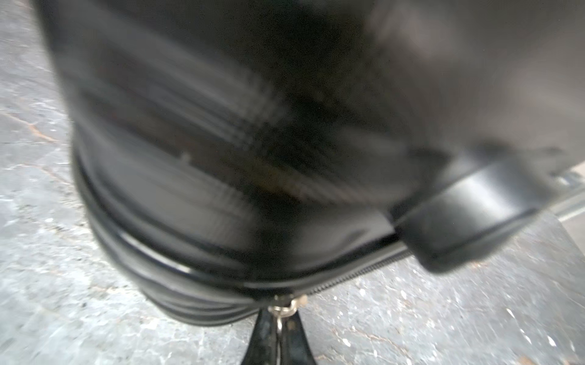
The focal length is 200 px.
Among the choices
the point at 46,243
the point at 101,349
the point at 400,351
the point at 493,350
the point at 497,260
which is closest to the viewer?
the point at 101,349

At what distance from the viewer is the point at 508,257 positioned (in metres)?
0.313

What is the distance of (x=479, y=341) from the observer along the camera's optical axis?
210 millimetres

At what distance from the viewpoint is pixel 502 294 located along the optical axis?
260 mm

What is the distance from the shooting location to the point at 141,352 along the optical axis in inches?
5.11

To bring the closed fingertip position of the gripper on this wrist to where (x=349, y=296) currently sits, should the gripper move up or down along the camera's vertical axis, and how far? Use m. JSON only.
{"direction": "down", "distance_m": 0.051}

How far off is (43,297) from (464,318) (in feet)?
1.208

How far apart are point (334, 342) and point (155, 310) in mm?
140

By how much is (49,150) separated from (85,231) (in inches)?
3.80

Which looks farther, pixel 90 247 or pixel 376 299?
pixel 376 299

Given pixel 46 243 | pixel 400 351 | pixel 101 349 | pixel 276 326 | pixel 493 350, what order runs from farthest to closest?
pixel 493 350
pixel 400 351
pixel 46 243
pixel 101 349
pixel 276 326

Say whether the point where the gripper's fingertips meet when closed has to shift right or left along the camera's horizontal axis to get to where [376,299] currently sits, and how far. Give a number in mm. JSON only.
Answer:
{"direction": "right", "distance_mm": 92}

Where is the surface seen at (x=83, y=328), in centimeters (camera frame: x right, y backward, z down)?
(-12.6, -12.9, 8.6)

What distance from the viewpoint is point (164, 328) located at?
0.460ft

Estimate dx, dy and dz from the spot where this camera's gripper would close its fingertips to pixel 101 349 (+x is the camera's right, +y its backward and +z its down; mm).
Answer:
(-112, -30, 45)

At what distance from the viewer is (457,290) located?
0.243 metres

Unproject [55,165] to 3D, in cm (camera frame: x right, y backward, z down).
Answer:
(-20.6, -18.5, -1.4)

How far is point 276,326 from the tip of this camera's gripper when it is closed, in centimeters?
2.3

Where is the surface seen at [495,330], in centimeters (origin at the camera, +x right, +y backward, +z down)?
(23.3, -22.5, 15.2)

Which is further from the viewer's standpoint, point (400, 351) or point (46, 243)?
point (400, 351)

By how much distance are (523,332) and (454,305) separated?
3.60 inches

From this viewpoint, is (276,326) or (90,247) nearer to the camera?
(276,326)

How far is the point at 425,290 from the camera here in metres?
0.228

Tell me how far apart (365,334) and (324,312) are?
0.039 metres

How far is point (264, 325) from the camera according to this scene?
0.071 metres

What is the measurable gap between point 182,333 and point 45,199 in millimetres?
153

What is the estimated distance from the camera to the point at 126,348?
12.9 cm
